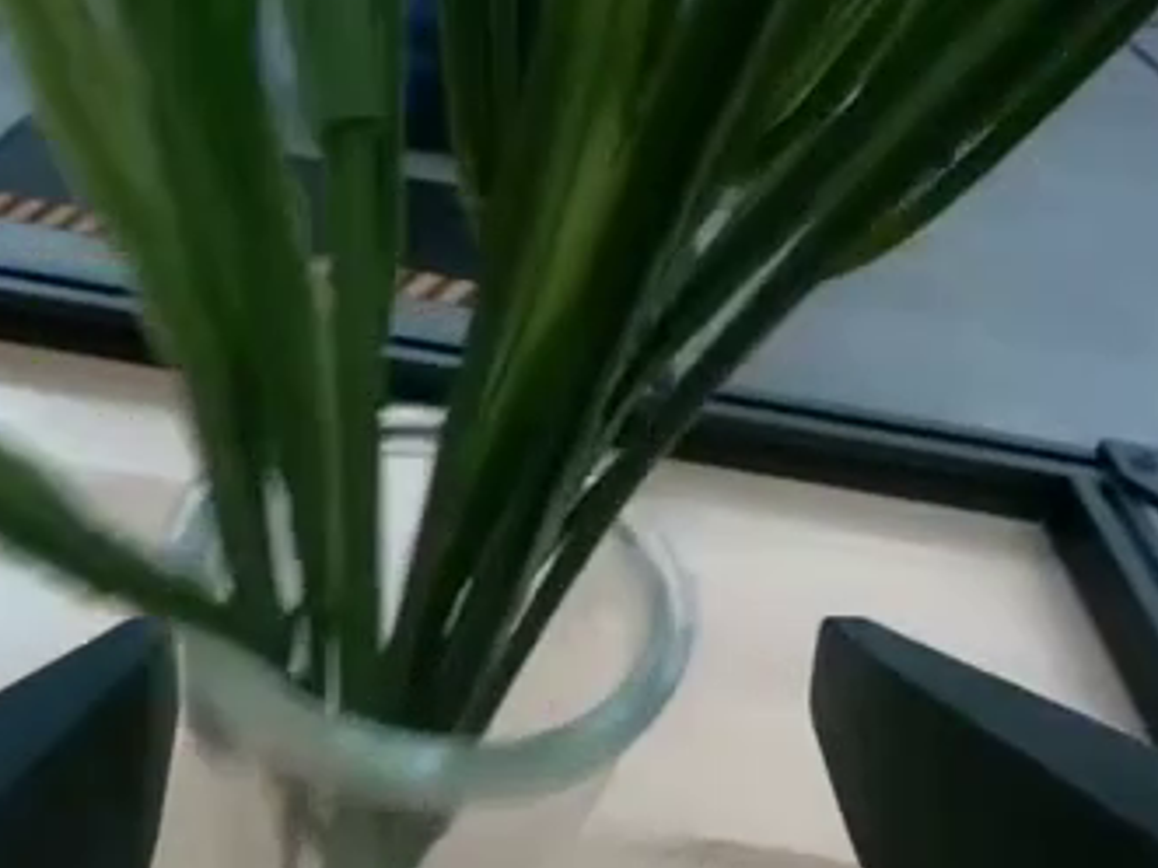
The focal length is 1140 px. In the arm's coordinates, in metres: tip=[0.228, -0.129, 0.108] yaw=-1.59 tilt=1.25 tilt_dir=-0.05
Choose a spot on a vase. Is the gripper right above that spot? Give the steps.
Vase: pixel (390, 827)
Going straight down, the gripper lands at: (499, 803)
Gap right in the image ≈ -0.011 m
Gap up in the image ≈ 0.002 m
Image right, in the arm's axes = (cos(yaw), sin(yaw)) = (cos(-1.59), sin(-1.59)) = (-0.019, -1.000)
Image up, in the arm's axes = (-sin(yaw), cos(yaw)) = (1.000, -0.019)
Move = gap right · image right + gap up · image up = -0.011 · (-0.019, -1.000) + 0.002 · (1.000, -0.019) = (0.002, 0.011) m
Target = tip + move = (0.228, -0.129) + (0.002, 0.011) = (0.230, -0.118) m
Distance to move = √(0.002² + 0.011²) = 0.011 m
Lined up (within 0.02 m)? 0.011 < 0.02, so yes
